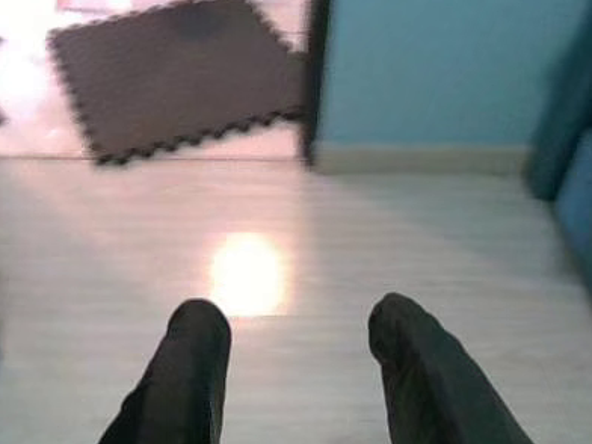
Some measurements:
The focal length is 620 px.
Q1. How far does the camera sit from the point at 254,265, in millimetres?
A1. 1020 millimetres.

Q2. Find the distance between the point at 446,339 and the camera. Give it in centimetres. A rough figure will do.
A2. 10 centimetres.

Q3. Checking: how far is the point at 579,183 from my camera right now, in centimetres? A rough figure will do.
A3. 106 centimetres.

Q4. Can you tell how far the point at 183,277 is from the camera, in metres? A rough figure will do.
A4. 1.00 metres.

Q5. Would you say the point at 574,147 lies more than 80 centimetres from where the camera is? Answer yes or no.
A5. Yes.

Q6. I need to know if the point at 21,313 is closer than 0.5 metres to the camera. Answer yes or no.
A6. No.

